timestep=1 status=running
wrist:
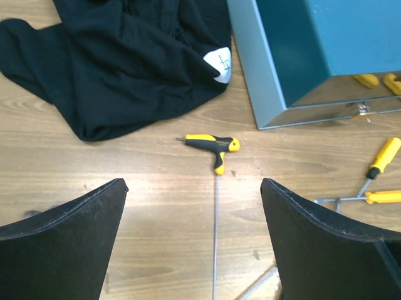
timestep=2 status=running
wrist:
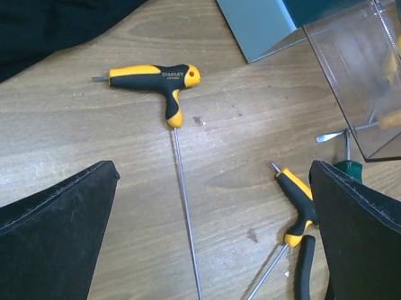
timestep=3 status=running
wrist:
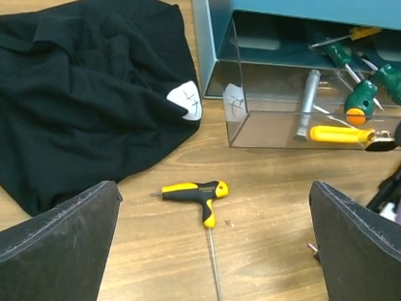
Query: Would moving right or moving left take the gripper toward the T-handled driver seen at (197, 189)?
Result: Left.
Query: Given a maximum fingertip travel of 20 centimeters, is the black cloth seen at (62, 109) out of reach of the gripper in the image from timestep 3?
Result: Yes.
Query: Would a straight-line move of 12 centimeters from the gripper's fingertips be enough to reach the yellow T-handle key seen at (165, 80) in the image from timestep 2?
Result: No.
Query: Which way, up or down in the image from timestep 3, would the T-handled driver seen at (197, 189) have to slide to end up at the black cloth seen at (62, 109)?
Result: Up.
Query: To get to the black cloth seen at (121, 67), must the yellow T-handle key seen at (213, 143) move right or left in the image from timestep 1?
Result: Left.
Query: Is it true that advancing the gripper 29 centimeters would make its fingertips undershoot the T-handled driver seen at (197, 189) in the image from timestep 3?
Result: No.
